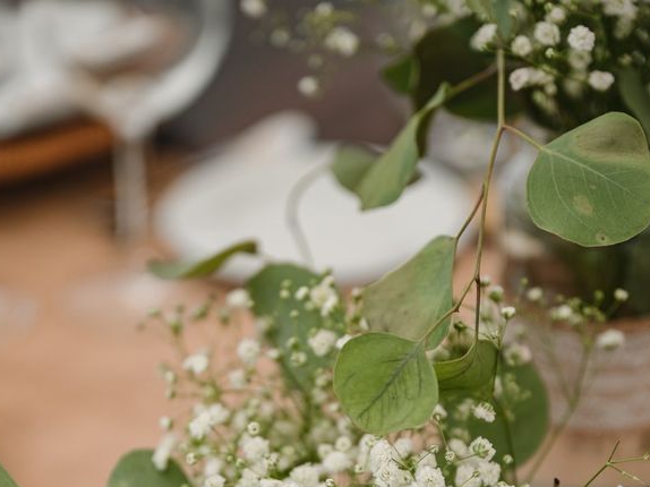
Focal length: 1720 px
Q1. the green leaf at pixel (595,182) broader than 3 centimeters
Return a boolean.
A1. true

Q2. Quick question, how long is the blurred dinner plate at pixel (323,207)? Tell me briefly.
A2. close to 27.2 centimeters

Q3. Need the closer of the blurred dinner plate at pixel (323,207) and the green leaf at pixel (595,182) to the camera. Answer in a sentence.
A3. Pretty sure it's the green leaf.

